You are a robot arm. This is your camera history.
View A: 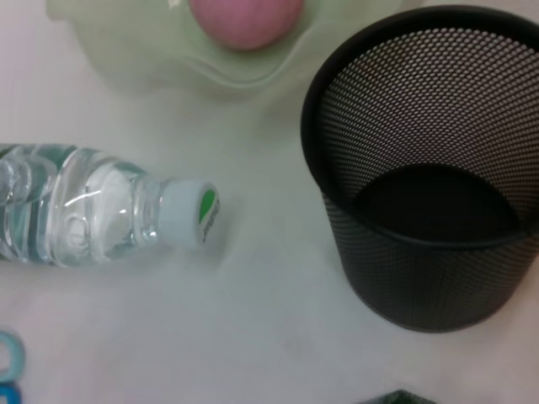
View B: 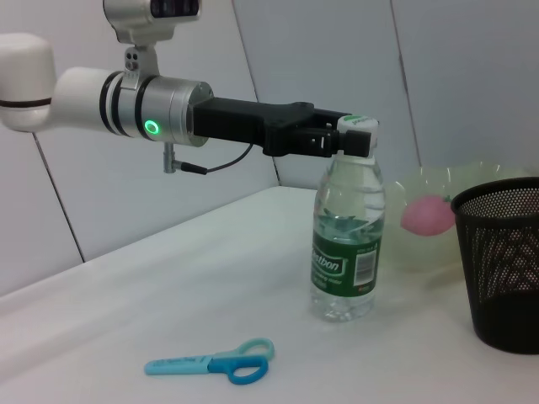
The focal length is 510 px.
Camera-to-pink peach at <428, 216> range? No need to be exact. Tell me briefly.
I'd say 519 millimetres.
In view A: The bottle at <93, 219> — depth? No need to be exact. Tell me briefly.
That's 234 millimetres.
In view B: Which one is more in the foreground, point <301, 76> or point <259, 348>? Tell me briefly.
It's point <259, 348>.
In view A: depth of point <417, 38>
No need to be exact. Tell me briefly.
About 175 millimetres.
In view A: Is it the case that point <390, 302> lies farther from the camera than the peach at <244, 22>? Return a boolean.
False
